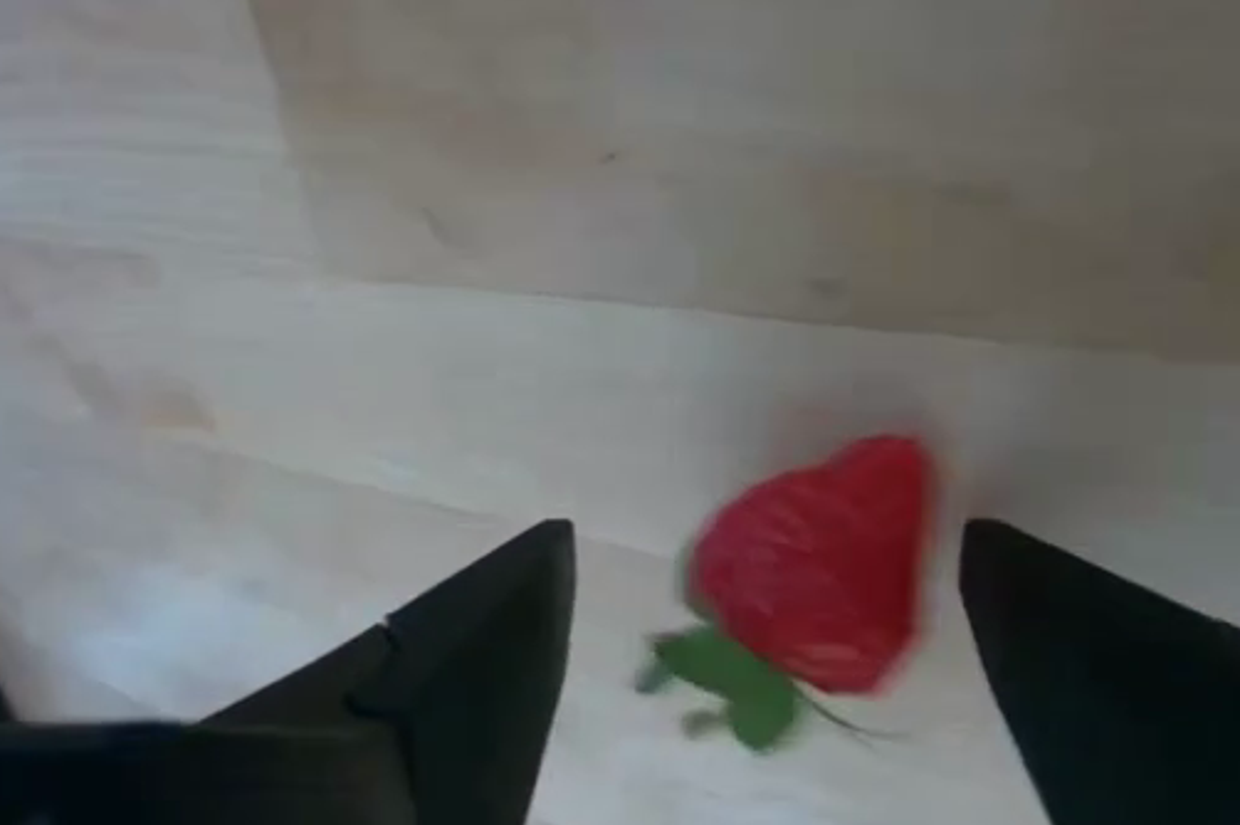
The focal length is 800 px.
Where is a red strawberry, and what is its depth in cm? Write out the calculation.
Location: (806, 549)
Edge pixels: (696, 545), (917, 571)
Apparent span = √((917 − 696)² + (571 − 545)²) = 223 px
True span ≈ 2.8 cm
Depth = focal length × true span ÷ apparent span = 800 × 2.8 ÷ 223 = 10.0 cm
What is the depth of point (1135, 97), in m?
0.08
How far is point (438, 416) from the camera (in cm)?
14.8
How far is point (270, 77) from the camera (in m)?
0.13
